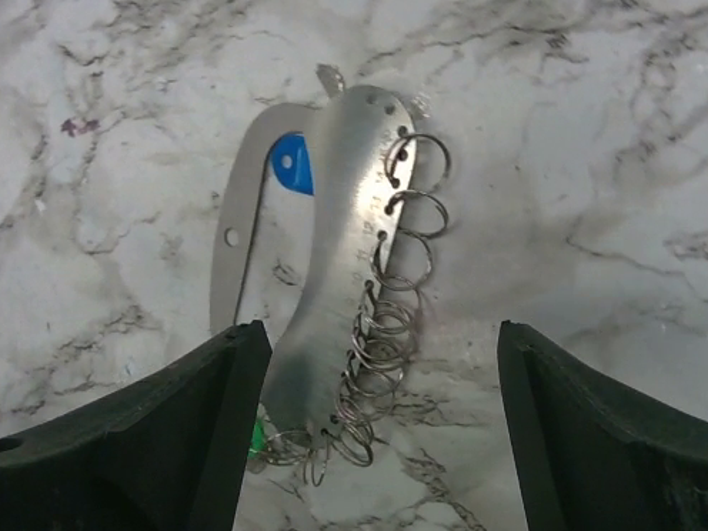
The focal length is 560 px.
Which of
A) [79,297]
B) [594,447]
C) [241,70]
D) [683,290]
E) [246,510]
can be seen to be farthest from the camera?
[79,297]

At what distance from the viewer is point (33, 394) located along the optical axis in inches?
12.84

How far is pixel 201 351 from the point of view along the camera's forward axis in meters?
0.124

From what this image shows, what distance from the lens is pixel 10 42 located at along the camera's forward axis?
0.291 meters

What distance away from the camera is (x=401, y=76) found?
0.673ft

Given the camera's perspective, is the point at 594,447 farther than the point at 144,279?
No

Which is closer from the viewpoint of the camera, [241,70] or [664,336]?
[664,336]

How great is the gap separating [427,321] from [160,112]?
151mm

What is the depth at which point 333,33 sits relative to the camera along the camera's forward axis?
21.5 centimetres

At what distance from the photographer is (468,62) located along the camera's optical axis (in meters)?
0.194

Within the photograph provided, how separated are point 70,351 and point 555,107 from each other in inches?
10.59

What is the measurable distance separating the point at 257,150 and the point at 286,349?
3.34 inches

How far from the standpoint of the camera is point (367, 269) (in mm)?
221

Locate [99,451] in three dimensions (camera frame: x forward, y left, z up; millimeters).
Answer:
(75, 33, -24)

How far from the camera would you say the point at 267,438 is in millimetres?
257

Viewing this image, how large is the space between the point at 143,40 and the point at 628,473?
10.25 inches

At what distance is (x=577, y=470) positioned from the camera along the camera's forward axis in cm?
8.3

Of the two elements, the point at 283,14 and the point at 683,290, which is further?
the point at 283,14

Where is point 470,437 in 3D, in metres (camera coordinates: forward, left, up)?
(0.214, -0.045, -0.067)

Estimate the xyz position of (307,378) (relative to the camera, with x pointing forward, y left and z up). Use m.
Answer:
(0.241, 0.019, -0.048)

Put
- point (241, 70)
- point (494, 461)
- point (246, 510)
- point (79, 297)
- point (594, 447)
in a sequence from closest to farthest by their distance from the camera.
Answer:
point (594, 447), point (494, 461), point (241, 70), point (246, 510), point (79, 297)
